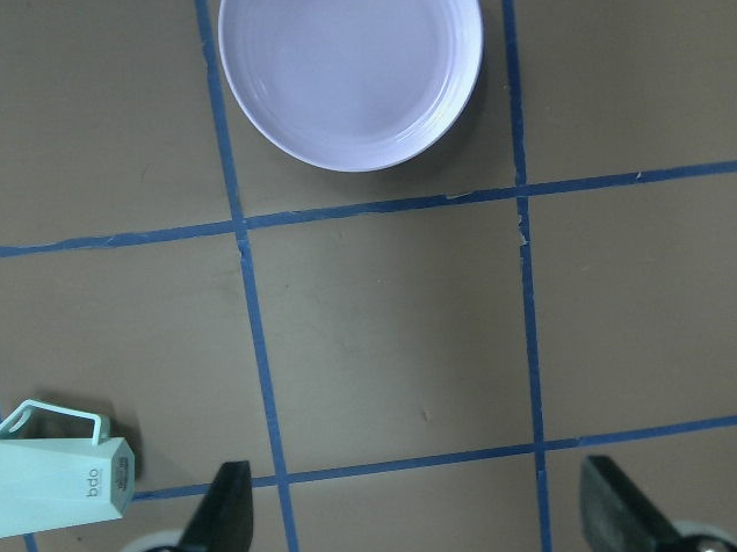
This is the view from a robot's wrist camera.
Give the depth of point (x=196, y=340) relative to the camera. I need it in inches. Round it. 19 in
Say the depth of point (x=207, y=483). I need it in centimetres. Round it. 50 cm
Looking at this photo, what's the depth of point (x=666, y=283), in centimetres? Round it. 48 cm
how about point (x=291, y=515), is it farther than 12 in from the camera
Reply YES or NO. YES
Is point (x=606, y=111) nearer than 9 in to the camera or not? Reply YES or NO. NO
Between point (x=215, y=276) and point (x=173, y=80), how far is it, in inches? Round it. 6 in
